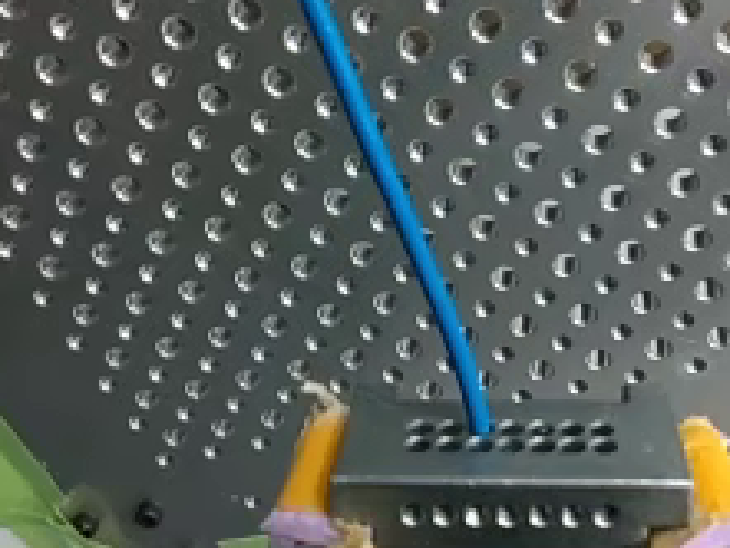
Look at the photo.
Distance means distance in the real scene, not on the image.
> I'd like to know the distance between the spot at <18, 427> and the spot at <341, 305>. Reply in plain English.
The spot at <341, 305> lies at a distance from the spot at <18, 427> of about 14.3 centimeters.
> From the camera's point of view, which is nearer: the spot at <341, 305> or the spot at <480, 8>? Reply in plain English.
Comparing how far the spot at <341, 305> and the spot at <480, 8> are from the camera, the nearer is the spot at <480, 8>.
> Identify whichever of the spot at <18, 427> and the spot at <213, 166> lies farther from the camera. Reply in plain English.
As for the spot at <18, 427> and the spot at <213, 166>, the farther away is the spot at <18, 427>.
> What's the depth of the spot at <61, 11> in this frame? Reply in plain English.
The depth of the spot at <61, 11> is 28.0 centimeters.
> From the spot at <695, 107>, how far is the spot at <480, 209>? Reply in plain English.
Measured point to point, the spot at <695, 107> and the spot at <480, 209> are 6.9 centimeters apart.
